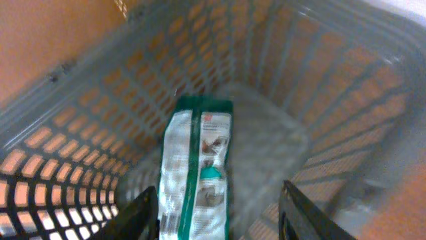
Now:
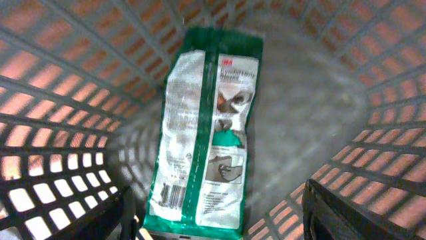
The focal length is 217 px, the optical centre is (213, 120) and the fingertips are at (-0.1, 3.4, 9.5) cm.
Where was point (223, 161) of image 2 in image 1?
[208, 190]
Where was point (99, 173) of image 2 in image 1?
[111, 209]
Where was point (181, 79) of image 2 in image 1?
[175, 131]
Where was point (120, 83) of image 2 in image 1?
[132, 136]
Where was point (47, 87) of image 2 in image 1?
[86, 139]
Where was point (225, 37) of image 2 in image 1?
[205, 100]
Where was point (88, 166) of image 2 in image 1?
[103, 203]
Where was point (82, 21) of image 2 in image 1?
[116, 97]
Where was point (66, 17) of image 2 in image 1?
[108, 95]
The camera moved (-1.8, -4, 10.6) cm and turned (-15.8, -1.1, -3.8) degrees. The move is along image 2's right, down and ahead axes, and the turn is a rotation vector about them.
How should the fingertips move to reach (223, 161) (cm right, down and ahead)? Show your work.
Same point in image 1: (208, 190)
Lens distortion: small
Without the rotation = (208, 190) rotated by (15.8, 1.1, 3.8) degrees = (210, 128)
Shift in y = 128 - 161 = -33 px
Pixels from centre = 128 - 120 = 8 px
Depth = (focal length * move down - pixels from centre * move ahead) / shift = (217 * (-4) - 8 * 10.6) / (-33) = (-868 - 84.8) / (-33) = -952.8 / (-33) = 28.9 cm
Right of the camera = (x - centre x) * depth / focal length = (223 - 213) * 28.9 / 217 = 1.3 cm
Down from the camera = (y - centre y) * depth / focal length = (161 - 120) * 28.9 / 217 = 5.5 cm
From the fingertips = (right, down, depth) - fingertips = (1.3, 5.5, 28.9) - (-0.1, 3.4, 9.5) = (1.4, 2.1, 19.4) cm
Would the fingertips close on that exact spot? no
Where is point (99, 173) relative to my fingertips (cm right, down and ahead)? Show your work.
Same point in image 1: (111, 209)
Lens distortion: small
Without the rotation = (111, 209) rotated by (15.8, 1.1, 3.8) degrees = (119, 138)
Shift in y = 138 - 173 = -35 px
Pixels from centre = 138 - 120 = 18 px
Depth = (focal length * move down - pixels from centre * move ahead) / shift = (217 * (-4) - 18 * 10.6) / (-35) = (-868 - 190.8) / (-35) = -1058.8 / (-35) = 30.3 cm
Right of the camera ≈ -16.1 cm
Down from the camera ≈ 7.4 cm
From the fingertips = (right, down, depth) - fingertips = (-16.1, 7.4, 30.3) - (-0.1, 3.4, 9.5) = (-16.0, 4.0, 20.8) cm
Would the fingertips close on that exact spot? no
